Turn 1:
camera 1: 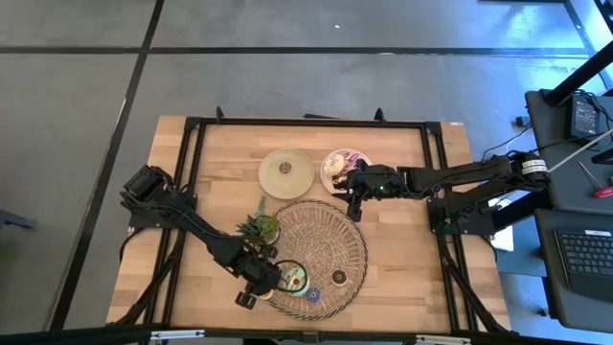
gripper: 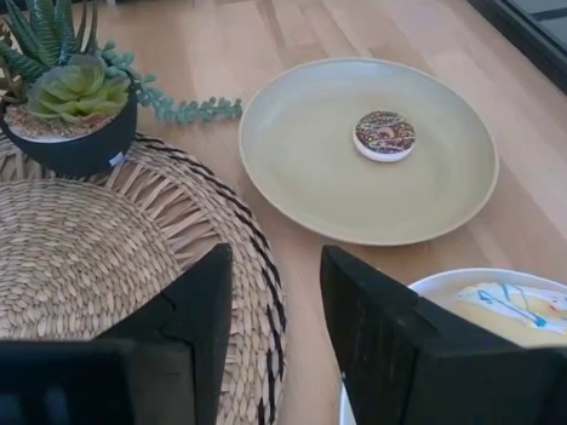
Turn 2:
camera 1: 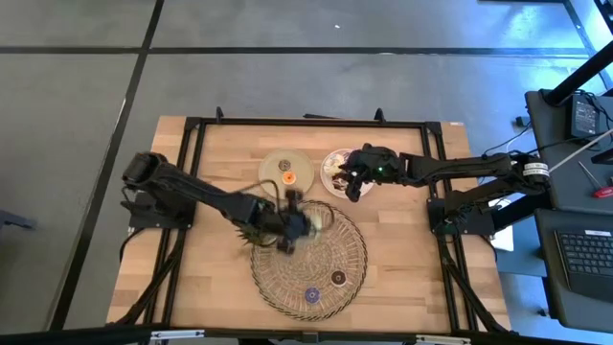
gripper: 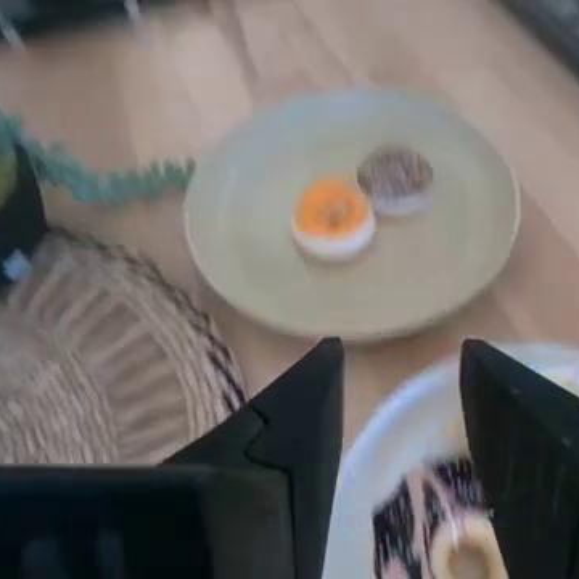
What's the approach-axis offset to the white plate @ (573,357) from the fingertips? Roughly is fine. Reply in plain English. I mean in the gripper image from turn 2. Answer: 12 centimetres or so.
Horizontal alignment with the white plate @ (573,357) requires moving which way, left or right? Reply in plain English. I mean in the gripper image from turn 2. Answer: Right, judging by the image.
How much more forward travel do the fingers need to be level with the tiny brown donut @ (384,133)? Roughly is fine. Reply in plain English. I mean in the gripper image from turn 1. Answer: Something like 22 centimetres.
